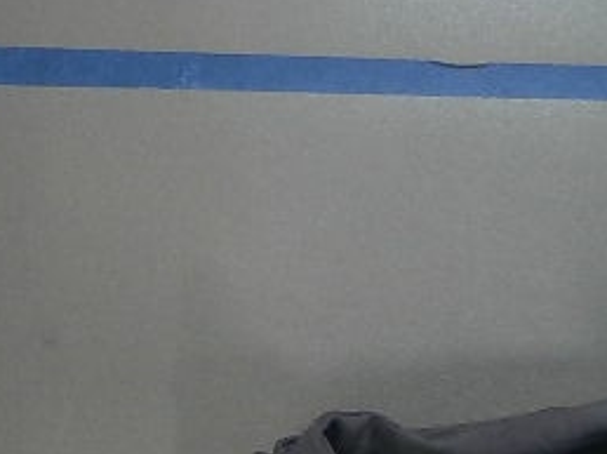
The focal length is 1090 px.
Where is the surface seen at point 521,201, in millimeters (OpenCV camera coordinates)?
(56, -7, 282)

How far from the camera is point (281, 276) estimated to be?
26.8cm

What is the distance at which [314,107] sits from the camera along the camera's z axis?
279mm

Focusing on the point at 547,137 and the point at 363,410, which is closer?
the point at 363,410

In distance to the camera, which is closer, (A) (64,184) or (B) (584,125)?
(A) (64,184)

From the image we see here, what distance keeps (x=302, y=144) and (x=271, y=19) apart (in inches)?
1.37

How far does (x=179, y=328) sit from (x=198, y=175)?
38mm

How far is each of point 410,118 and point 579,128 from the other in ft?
0.153

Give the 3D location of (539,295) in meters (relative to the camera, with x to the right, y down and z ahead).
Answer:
(0.060, 0.017, 0.277)

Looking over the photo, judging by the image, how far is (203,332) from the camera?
263 mm

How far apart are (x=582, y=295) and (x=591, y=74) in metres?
0.061

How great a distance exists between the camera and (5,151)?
265mm

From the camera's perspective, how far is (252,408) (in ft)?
0.854

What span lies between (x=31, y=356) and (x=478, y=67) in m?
0.134

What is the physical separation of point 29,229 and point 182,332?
0.044 m

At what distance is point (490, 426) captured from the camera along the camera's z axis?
260mm

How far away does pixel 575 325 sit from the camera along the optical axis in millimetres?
277

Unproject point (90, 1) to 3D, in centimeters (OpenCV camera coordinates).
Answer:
(-5.4, -5.8, 27.7)

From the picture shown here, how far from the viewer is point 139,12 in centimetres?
27.8

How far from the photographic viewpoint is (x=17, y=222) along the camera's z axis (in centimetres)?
26.2
